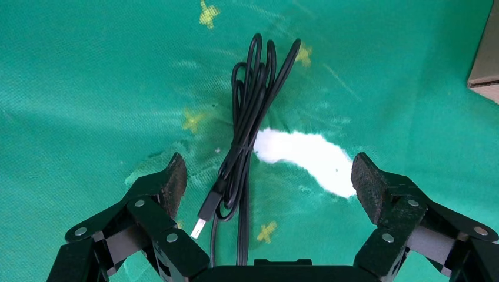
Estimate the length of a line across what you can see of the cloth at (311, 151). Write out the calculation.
Actual span ≈ 2.4 cm
Endpoints: (303, 169), (320, 134)
Span in the image = sqrt((320 - 303)^2 + (169 - 134)^2) = 39 px
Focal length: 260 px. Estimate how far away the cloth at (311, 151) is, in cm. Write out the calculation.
Distance from the camera = focal length * actual span / span in the image = 260 * 2.4 / 39 = 16.0 cm
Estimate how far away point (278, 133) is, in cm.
15.4
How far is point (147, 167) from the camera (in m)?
0.14
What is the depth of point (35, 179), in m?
0.13
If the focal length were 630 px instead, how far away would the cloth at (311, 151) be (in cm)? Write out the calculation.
Distance from the camera = focal length * actual span / span in the image = 630 * 2.4 / 39 = 38.8 cm
